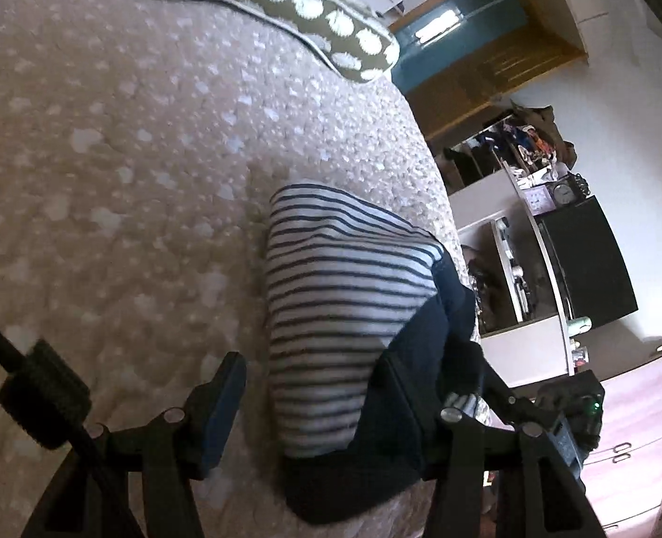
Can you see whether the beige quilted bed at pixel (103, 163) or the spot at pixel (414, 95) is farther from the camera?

spot at pixel (414, 95)

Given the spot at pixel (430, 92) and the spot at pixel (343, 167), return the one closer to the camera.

spot at pixel (343, 167)

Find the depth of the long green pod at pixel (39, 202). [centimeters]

No long green pod in this image

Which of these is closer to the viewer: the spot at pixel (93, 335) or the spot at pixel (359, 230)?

spot at pixel (93, 335)

